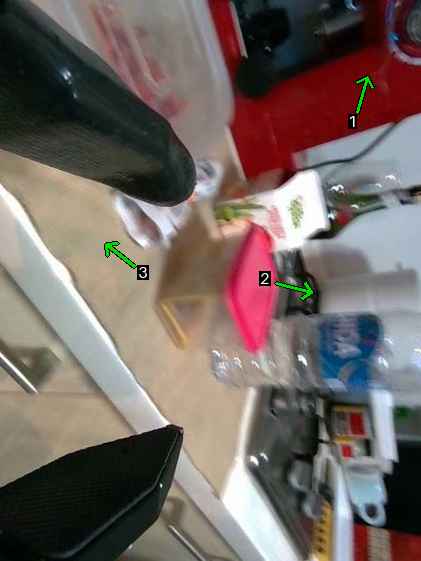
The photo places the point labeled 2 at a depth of 70.2cm.
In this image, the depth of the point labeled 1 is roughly 41.0cm.
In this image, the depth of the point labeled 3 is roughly 22.9cm.
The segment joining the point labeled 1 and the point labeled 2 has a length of 38.8cm.
